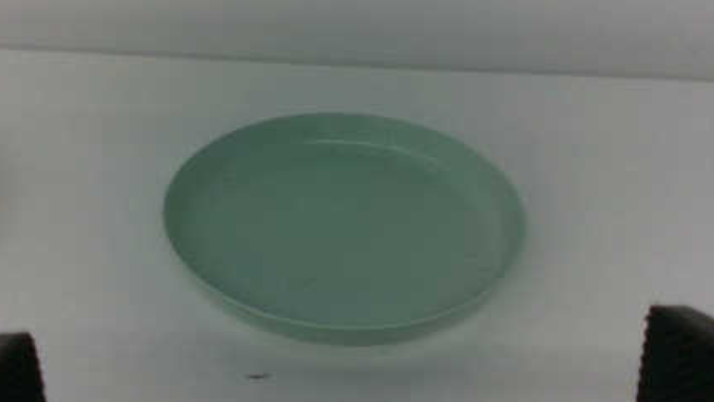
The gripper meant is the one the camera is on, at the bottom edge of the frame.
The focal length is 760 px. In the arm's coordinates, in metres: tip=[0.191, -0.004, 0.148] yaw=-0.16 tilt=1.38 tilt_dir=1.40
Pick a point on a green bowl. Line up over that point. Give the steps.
Green bowl: at (344, 221)
Where the gripper would land: below the image
Offset right in the image ≈ 0.019 m
Offset up in the image ≈ 0.265 m
Image right, in the arm's axes = (cos(yaw), sin(yaw)) = (cos(-0.16), sin(-0.16)) = (0.987, -0.159)
Image up, in the arm's axes = (-sin(yaw), cos(yaw)) = (0.159, 0.987)
Move = offset right × image right + offset up × image up = 0.019 × (0.987, -0.159) + 0.265 × (0.159, 0.987) = (0.061, 0.259) m
Target = tip + move = (0.191, -0.004) + (0.061, 0.259) = (0.252, 0.255) m
Distance to move = √(0.061² + 0.259²) = 0.266 m
Lined up to begin with (within 0.02 m)? 0.266 ≥ 0.02, so no
